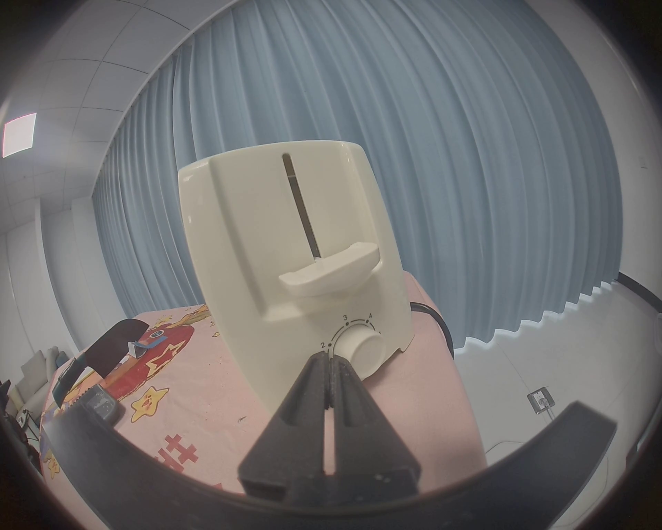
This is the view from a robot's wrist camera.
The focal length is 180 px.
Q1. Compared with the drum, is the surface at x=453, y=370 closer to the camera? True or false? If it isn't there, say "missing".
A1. missing

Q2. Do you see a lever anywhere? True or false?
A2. True

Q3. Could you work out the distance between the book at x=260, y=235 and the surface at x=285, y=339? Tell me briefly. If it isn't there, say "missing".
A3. missing

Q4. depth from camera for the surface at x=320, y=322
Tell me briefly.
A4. The surface at x=320, y=322 sits about 8.8 centimeters away.

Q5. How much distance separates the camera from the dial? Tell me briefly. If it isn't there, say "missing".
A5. The dial sits about 8.8 centimeters away.

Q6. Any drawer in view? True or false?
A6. False

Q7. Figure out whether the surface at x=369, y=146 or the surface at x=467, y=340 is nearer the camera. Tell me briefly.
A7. The surface at x=369, y=146 is nearer.

